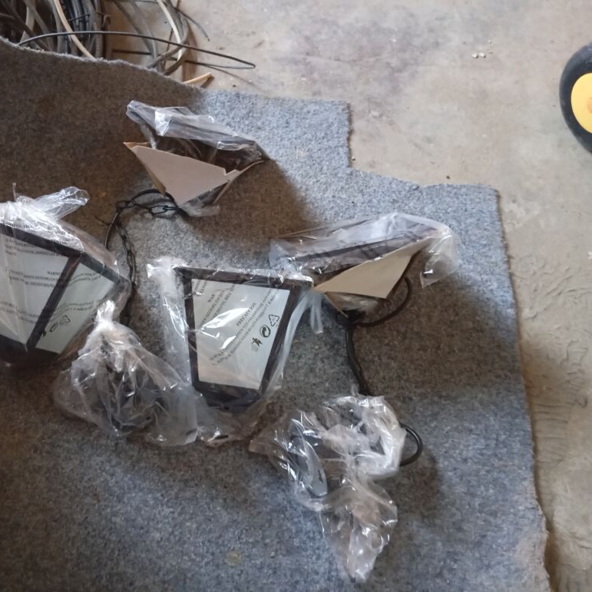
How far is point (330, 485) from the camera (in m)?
1.015
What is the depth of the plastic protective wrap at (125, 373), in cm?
111.5
